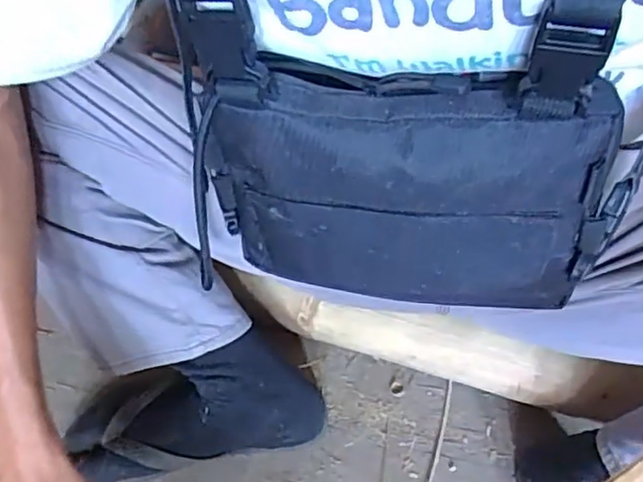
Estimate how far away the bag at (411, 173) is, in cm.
38.2
